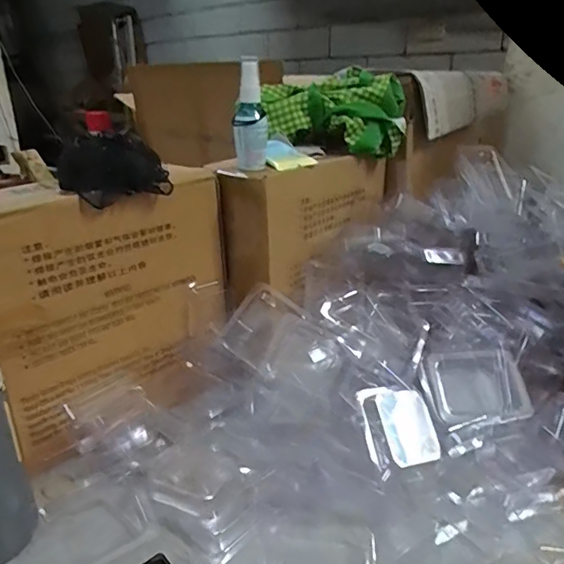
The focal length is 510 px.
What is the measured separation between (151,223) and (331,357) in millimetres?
248

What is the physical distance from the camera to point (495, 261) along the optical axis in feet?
2.168

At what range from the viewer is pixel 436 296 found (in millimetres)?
626

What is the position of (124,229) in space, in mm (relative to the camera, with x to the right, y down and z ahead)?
(-162, -54, 517)

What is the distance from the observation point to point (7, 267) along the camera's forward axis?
0.439 m

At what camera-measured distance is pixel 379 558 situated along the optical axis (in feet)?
1.383

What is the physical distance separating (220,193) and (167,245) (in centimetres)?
9.2

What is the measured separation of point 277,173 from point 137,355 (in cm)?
26.3

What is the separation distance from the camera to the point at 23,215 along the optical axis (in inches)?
17.81

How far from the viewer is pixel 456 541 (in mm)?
435

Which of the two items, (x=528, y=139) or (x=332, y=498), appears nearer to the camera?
(x=332, y=498)

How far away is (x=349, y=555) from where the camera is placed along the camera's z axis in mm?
424

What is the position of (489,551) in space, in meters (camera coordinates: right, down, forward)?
(0.174, 0.226, 0.424)

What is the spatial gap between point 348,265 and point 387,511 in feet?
1.033

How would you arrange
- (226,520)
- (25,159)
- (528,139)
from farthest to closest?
1. (25,159)
2. (528,139)
3. (226,520)

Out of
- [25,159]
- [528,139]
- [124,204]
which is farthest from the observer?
[25,159]

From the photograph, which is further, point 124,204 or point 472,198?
point 472,198

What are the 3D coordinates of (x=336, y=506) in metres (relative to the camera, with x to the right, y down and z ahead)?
(0.050, 0.207, 0.467)

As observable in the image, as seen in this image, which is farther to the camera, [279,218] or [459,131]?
[459,131]

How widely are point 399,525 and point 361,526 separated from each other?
34mm

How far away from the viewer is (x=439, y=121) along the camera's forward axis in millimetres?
747

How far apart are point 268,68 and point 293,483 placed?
2.927 ft

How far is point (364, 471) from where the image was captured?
49.1 centimetres
